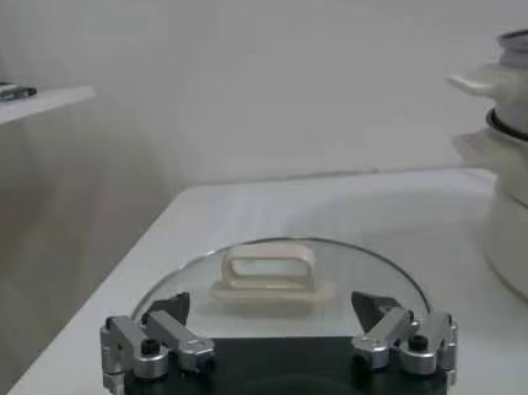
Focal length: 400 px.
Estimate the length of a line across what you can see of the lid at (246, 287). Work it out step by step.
Physical span ~ 28.1 cm
Opposite edges: (154, 287), (419, 287)
Apparent span = 419 - 154 = 265 px
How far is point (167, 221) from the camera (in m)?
0.629
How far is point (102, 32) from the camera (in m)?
0.694
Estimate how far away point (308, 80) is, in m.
0.668
